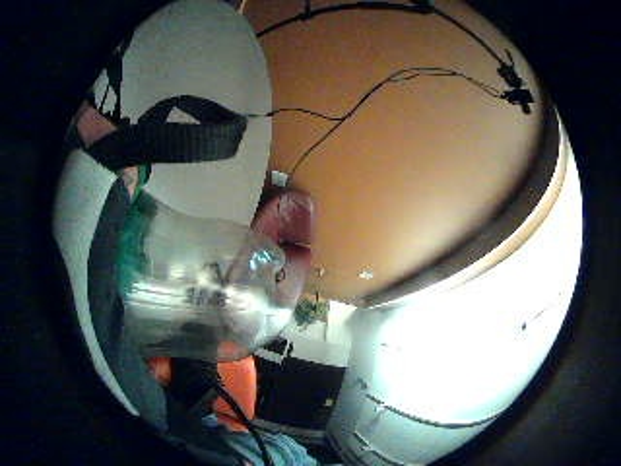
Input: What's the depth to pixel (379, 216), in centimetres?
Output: Around 87 centimetres.
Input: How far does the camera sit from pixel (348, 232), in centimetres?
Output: Somewhere near 107 centimetres.
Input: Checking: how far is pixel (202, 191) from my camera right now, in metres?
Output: 0.31 metres, roughly.
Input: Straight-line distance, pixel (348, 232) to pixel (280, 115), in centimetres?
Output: Looks like 86 centimetres.
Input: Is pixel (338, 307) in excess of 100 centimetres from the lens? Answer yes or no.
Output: Yes
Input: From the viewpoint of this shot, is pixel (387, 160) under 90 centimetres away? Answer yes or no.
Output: Yes
